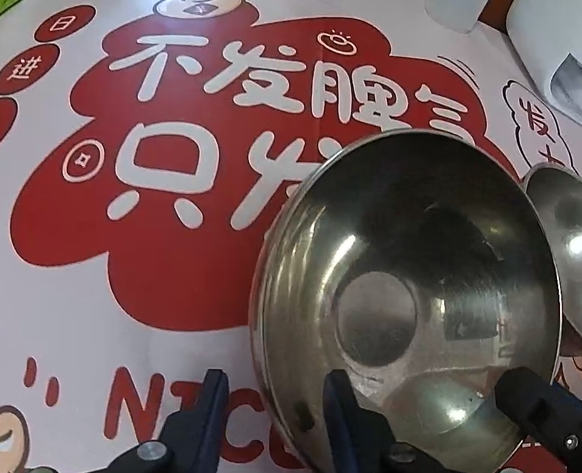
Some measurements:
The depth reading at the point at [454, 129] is 257 mm.
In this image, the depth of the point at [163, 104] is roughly 215 mm.
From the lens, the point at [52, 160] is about 184 mm away.
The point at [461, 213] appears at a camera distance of 141 mm.
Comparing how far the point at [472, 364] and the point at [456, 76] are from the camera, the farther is the point at [456, 76].
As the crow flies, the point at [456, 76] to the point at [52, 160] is 324 mm.
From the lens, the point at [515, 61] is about 358 mm away.
